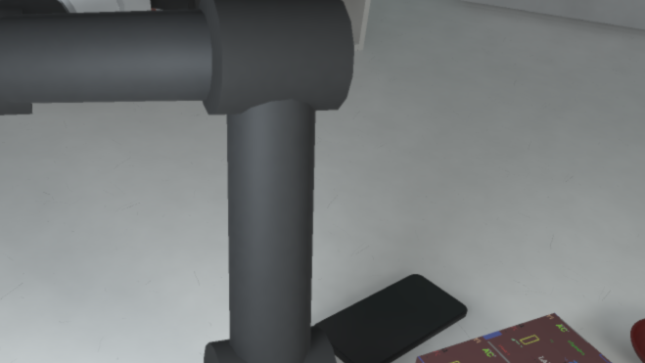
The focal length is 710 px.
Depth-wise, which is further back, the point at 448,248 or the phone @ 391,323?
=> point at 448,248
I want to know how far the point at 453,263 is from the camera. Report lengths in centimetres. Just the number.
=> 80.7
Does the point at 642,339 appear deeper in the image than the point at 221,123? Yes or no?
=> no
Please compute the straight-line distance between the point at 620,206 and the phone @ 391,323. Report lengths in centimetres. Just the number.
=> 45.3
